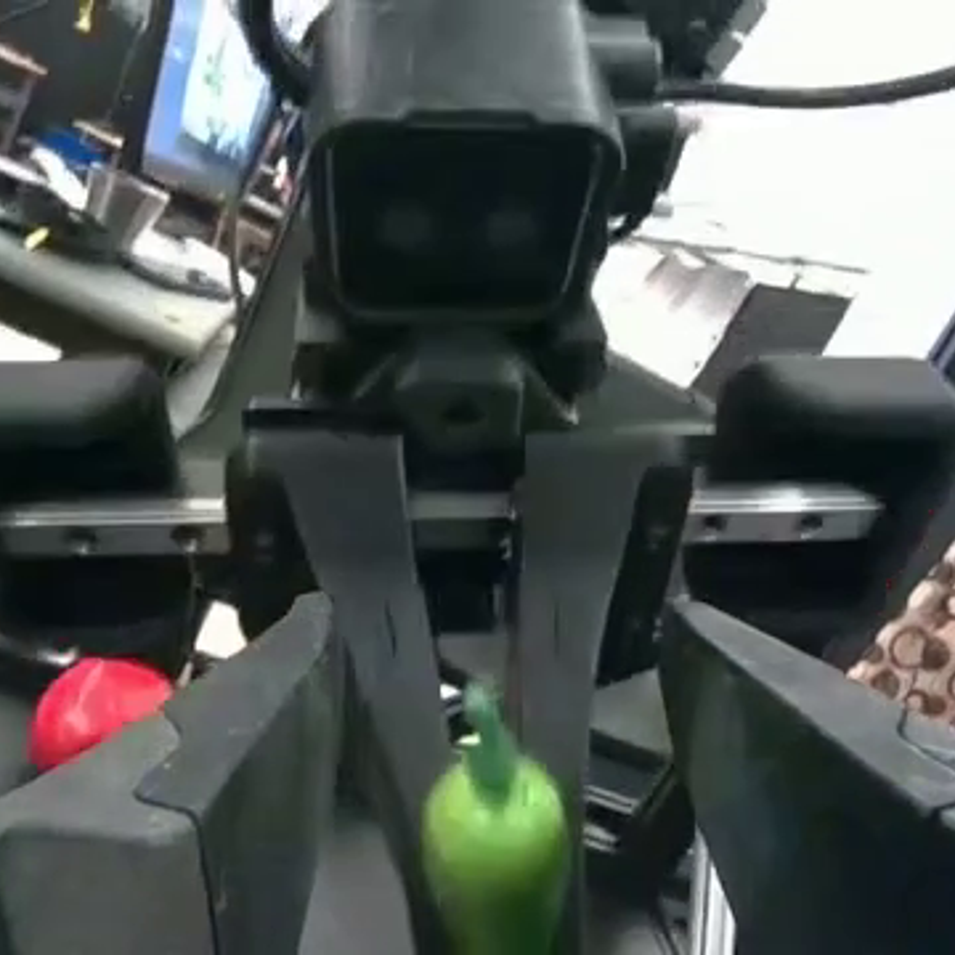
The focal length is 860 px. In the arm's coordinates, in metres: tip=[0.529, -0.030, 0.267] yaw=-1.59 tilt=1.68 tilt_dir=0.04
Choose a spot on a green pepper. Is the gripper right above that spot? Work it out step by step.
Green pepper: pixel (500, 852)
Spot straight below the gripper: (421, 786)
Error right in the picture ≈ 0.005 m
Error up in the picture ≈ -0.020 m
Picture right, in the arm's axes = (cos(yaw), sin(yaw)) = (cos(-1.59), sin(-1.59)) = (-0.019, -1.000)
Picture up, in the arm's axes = (-sin(yaw), cos(yaw)) = (1.000, -0.019)
Move = error right × picture right + error up × picture up = 0.005 × (-0.019, -1.000) + (-0.020) × (1.000, -0.019) = (-0.020, -0.005) m
Goal = tip + move = (0.529, -0.030) + (-0.020, -0.005) = (0.509, -0.035) m
Distance to move = √((-0.020)² + (-0.005)²) = 0.021 m
Lined up (within 0.02 m)? 0.021 ≥ 0.02, so no
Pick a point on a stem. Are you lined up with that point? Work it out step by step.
Stem: pixel (492, 757)
Spot straight below the gripper: (421, 786)
Error right in the picture ≈ 0.001 m
Error up in the picture ≈ -0.016 m (measured in the arm's xy plane; from this camera angle, the point appears above the landing spot)
Picture right, in the arm's axes = (cos(yaw), sin(yaw)) = (cos(-1.59), sin(-1.59)) = (-0.019, -1.000)
Picture up, in the arm's axes = (-sin(yaw), cos(yaw)) = (1.000, -0.019)
Move = error right × picture right + error up × picture up = 0.001 × (-0.019, -1.000) + (-0.016) × (1.000, -0.019) = (-0.016, -0.001) m
Goal = tip + move = (0.529, -0.030) + (-0.016, -0.001) = (0.513, -0.031) m
Distance to move = √((-0.016)² + (-0.001)²) = 0.016 m
Lined up (within 0.02 m)? 0.016 < 0.02, so yes
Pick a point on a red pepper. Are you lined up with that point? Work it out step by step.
Red pepper: pixel (104, 693)
Spot straight below the gripper: (421, 786)
Error right in the picture ≈ -0.082 m
Error up in the picture ≈ 0.270 m
Picture right, in the arm's axes = (cos(yaw), sin(yaw)) = (cos(-1.59), sin(-1.59)) = (-0.019, -1.000)
Picture up, in the arm's axes = (-sin(yaw), cos(yaw)) = (1.000, -0.019)
Move = error right × picture right + error up × picture up = -0.082 × (-0.019, -1.000) + 0.270 × (1.000, -0.019) = (0.272, 0.077) m
Goal = tip + move = (0.529, -0.030) + (0.272, 0.077) = (0.801, 0.047) m
Distance to move = √(0.272² + 0.077²) = 0.283 m
Lined up (within 0.02 m)? 0.283 ≥ 0.02, so no
